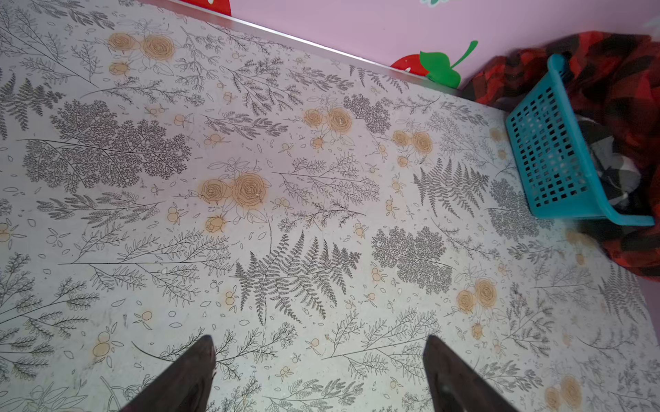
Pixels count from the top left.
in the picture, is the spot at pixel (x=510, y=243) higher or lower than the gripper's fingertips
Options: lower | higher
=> higher
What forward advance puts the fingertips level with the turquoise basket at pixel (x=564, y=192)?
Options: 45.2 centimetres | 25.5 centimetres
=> 25.5 centimetres
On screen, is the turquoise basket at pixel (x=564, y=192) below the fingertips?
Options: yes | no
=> no
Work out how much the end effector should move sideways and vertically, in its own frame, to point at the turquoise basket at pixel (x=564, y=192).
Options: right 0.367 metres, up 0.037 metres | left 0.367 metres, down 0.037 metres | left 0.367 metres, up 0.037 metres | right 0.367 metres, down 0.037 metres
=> right 0.367 metres, down 0.037 metres
